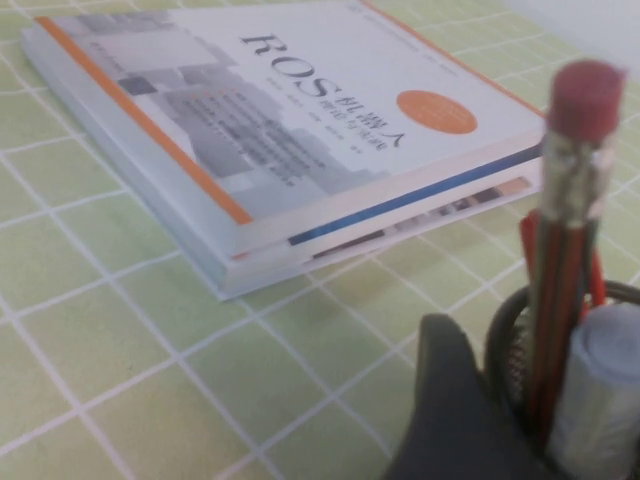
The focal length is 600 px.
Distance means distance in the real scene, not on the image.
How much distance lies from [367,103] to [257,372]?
0.19 meters

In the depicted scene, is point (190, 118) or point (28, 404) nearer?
point (28, 404)

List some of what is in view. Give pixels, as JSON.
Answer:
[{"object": "striped pencil", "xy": [555, 280]}, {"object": "grey marker", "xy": [599, 410]}]

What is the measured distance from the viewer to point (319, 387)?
0.788 ft

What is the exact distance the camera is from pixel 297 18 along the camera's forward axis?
0.43 metres

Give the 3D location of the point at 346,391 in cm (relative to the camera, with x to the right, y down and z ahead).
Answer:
(1.4, 5.8, 24.2)

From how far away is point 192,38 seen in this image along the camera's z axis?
1.184 ft

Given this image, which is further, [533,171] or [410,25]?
[410,25]

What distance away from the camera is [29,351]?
220mm

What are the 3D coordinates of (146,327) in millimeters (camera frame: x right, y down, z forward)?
(-66, 32, 240)

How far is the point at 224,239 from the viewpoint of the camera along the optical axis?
25.4 centimetres

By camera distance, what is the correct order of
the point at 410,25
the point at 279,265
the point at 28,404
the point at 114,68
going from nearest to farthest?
the point at 28,404 → the point at 279,265 → the point at 114,68 → the point at 410,25

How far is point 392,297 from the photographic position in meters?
0.29

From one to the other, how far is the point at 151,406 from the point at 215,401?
2.3 centimetres

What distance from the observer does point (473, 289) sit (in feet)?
1.02

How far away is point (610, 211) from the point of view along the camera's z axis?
1.361 feet

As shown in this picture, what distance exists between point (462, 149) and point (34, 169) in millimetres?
227

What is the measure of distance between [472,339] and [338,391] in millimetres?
79
